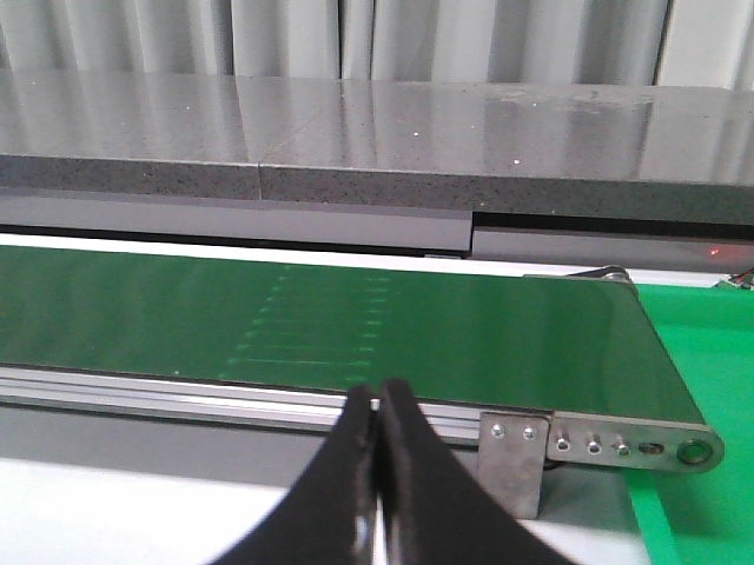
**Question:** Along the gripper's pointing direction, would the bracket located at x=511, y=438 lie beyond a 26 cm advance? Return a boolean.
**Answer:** False

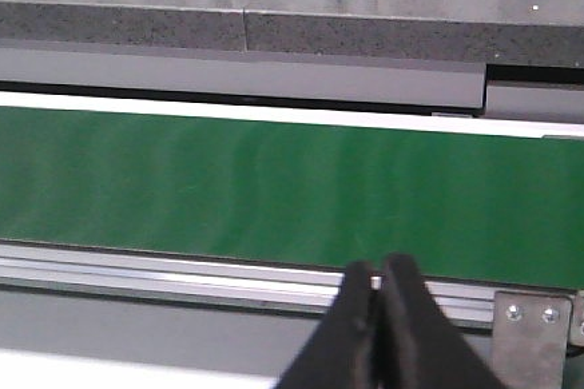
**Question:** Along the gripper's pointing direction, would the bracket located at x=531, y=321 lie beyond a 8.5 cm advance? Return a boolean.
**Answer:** True

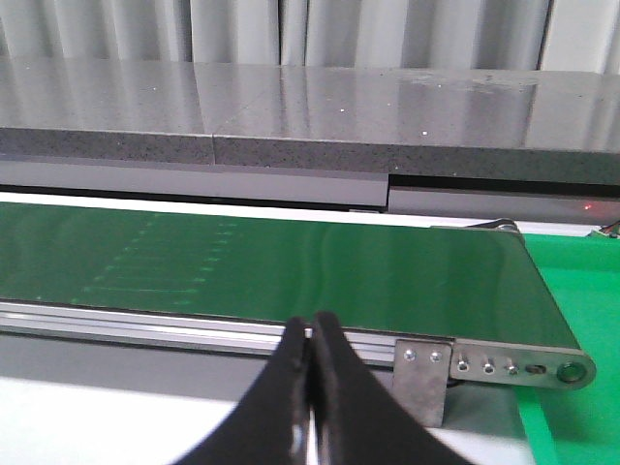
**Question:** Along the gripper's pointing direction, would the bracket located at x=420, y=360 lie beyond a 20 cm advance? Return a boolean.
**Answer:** False

